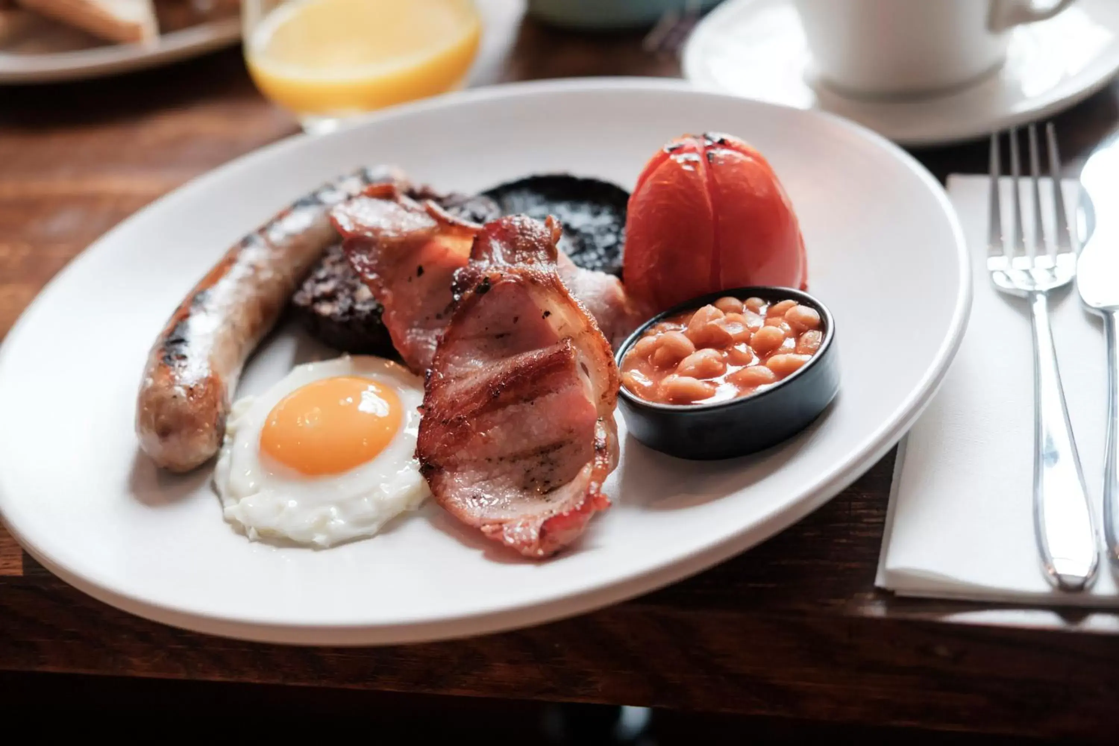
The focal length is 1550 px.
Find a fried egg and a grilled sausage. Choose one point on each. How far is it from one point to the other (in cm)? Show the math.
Fried egg: pixel (323, 452), depth ≈ 51.1 cm
Grilled sausage: pixel (231, 327), depth ≈ 55.9 cm
Offset in the image plane ≈ 5.9 cm
Depth offset = 55.9 - 51.1 = 4.8 cm
Total distance = √(offset in the image plane² + depth offset²) = √(5.9² + 4.8²) = 7.6 cm
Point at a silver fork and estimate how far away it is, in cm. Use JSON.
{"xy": [1051, 409], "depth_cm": 46.4}
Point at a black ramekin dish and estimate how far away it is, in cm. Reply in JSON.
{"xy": [740, 411], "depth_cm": 46.2}
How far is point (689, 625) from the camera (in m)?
0.446
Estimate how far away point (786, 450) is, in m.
0.472
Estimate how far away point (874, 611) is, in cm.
43.3
